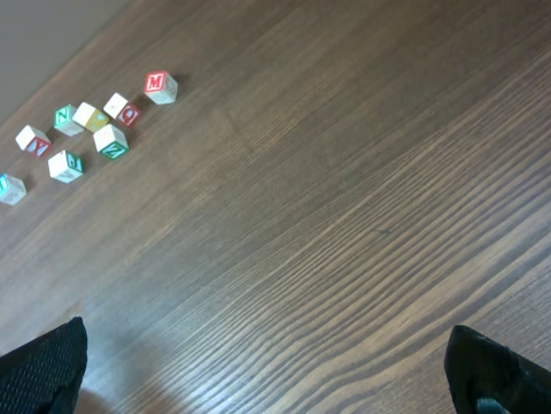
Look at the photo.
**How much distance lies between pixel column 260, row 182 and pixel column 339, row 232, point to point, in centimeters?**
~10.9 cm

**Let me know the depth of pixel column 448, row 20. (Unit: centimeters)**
Approximately 41.6 cm.

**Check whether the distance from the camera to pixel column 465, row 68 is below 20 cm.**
no

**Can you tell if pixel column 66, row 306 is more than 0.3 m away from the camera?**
yes

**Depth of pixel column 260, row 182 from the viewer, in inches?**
Its depth is about 16.9 in.

